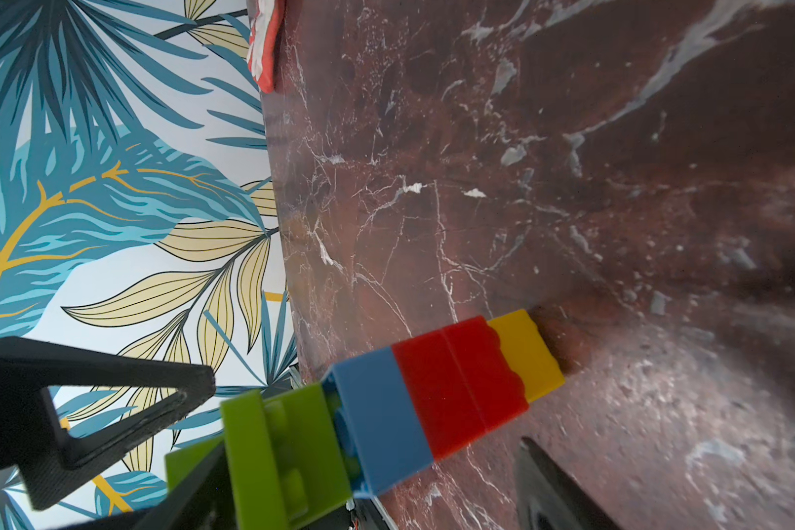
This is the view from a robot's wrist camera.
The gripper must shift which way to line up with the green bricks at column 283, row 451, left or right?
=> left
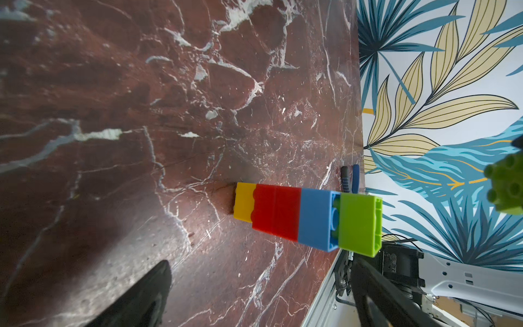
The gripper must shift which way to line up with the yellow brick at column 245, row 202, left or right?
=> left
